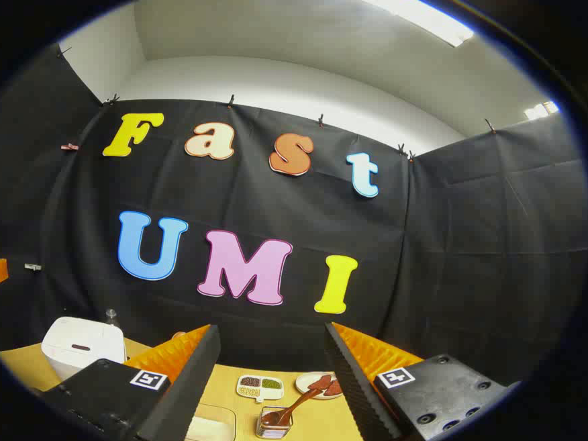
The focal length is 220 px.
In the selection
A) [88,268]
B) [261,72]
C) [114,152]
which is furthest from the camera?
[261,72]

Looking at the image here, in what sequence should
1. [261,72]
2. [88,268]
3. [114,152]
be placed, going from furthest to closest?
[261,72] → [114,152] → [88,268]

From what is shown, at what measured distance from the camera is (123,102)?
2.419 ft

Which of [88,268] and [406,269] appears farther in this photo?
[406,269]

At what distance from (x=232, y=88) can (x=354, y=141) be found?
0.916 meters

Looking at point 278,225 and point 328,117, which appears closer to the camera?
point 278,225

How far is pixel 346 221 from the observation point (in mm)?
1010

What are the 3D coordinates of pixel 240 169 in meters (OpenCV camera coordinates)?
(-0.241, -0.270, 0.950)

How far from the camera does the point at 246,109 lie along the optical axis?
3.439 ft

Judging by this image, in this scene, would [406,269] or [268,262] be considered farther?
[406,269]

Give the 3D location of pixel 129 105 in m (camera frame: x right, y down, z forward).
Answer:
(-0.877, -0.756, 0.760)

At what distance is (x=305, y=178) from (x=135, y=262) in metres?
0.895

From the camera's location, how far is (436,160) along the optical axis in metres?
1.029

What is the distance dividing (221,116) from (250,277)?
95.9cm

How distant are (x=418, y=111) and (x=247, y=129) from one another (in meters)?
1.912

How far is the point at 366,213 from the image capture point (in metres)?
1.050

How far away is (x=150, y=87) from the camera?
937 millimetres

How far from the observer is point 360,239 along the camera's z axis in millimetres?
1004

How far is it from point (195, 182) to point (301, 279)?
0.676m

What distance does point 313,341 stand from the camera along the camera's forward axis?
0.835 metres

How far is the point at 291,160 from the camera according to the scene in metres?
1.026

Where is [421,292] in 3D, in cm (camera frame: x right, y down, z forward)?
(62.3, 37.6, 85.5)

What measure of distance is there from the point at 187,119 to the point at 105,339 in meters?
1.169
